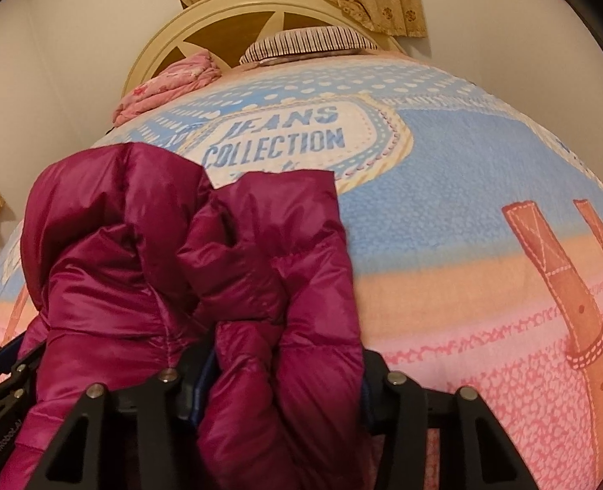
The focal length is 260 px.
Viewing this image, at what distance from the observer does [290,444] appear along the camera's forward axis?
6.9cm

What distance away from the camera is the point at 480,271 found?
12.7 cm

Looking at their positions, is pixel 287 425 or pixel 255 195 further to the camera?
pixel 255 195

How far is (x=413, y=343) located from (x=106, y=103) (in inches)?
85.91

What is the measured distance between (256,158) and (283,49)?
3.519 ft

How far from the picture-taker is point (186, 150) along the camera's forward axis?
1.107ft

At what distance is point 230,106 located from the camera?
1.540ft

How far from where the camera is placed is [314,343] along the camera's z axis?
0.095 metres

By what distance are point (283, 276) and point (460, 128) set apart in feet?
1.001

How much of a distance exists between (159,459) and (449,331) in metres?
0.128

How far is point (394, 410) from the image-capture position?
0.062 metres

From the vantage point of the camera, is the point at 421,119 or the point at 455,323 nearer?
the point at 455,323

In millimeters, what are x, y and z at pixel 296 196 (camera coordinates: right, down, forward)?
(-2, -24, 127)

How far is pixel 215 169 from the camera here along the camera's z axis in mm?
268

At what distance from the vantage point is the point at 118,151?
0.099m

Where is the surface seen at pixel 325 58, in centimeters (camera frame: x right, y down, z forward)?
(12.5, -83.6, 92.7)

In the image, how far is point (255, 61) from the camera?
101.5cm

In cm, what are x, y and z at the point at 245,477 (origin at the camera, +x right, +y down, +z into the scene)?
(-1.5, 6.7, 5.1)

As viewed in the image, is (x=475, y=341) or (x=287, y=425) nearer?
(x=287, y=425)

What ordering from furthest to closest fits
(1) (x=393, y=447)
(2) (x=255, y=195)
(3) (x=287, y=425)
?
(2) (x=255, y=195) → (3) (x=287, y=425) → (1) (x=393, y=447)

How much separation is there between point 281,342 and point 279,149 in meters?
0.228

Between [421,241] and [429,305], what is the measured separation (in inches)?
1.83

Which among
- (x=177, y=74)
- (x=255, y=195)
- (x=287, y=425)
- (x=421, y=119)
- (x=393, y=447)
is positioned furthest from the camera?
(x=177, y=74)
